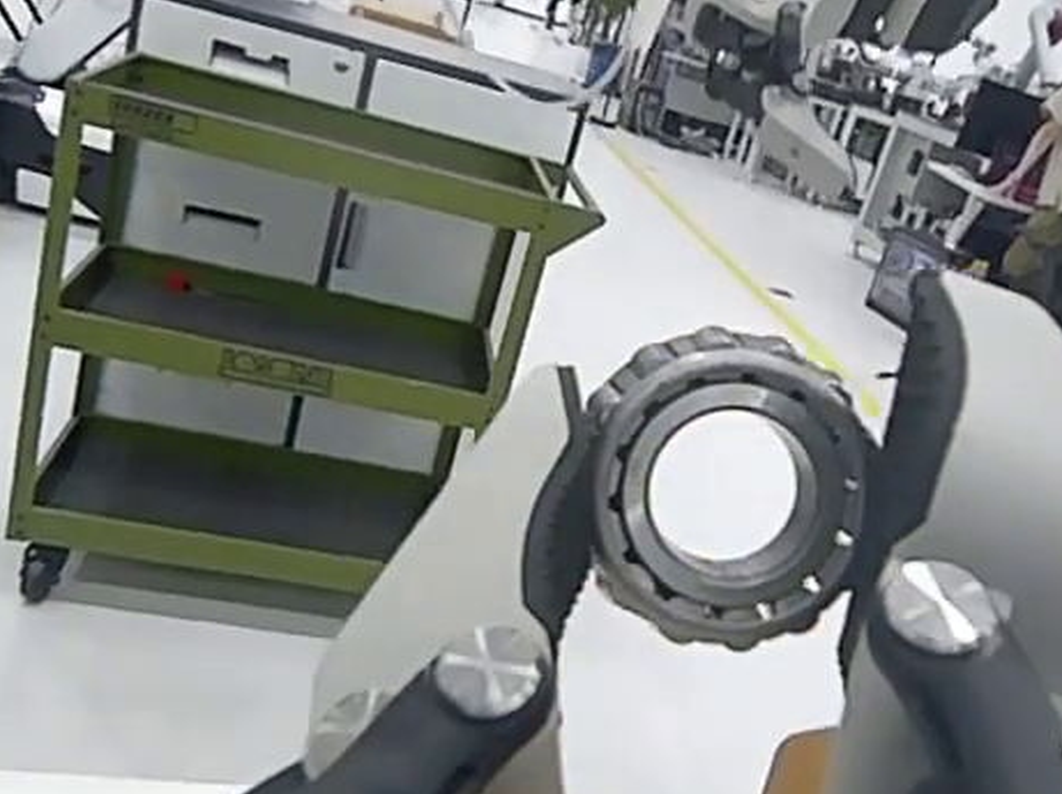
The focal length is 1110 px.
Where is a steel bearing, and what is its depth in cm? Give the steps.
Pixel: (749, 597)
Edges: (722, 331), (742, 646)
Span in the image = √((742 - 722)² + (646 - 331)²) = 316 px
Actual span ≈ 3.5 cm
Distance from the camera = focal length · actual span / span in the image = 1110 · 3.5 / 316 = 12.3 cm
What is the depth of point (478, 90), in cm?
164.5
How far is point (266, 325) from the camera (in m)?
1.582
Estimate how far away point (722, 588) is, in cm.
12.3
